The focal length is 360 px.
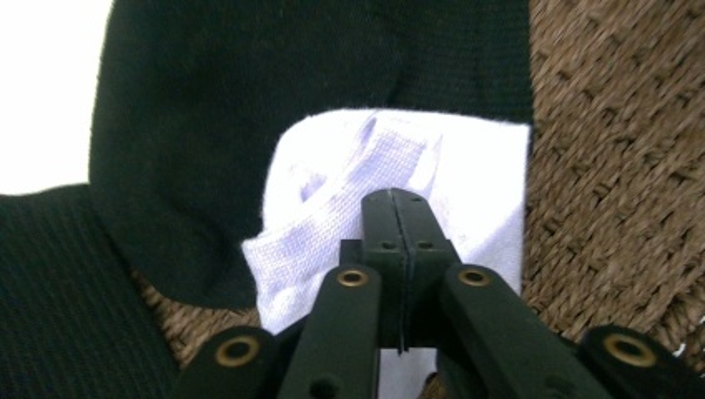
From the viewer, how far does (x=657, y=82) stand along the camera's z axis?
0.140 m

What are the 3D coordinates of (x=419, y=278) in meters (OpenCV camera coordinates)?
(0.014, 0.017, 0.078)

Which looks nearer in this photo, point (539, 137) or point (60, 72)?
point (60, 72)

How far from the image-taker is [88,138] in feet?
0.386

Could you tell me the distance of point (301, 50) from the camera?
4.05 inches

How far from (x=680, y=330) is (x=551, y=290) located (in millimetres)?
48

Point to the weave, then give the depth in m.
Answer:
[614,167], 0.135 m

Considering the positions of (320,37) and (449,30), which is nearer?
(320,37)

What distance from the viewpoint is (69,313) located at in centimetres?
11.6

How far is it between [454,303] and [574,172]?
0.326 feet

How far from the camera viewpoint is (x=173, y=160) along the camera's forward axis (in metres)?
0.112

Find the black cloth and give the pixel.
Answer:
(248, 100)

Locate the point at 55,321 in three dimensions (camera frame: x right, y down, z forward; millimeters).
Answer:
(-95, 39, 115)

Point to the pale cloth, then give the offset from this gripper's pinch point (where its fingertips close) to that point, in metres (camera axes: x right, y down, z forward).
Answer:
(466, 183), offset (0.021, -0.012, -0.015)

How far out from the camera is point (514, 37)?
0.421 feet

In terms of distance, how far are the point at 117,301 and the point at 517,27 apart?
0.167 metres

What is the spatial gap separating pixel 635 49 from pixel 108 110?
19.0cm

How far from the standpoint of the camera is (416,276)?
0.255ft

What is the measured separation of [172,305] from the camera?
0.123 m
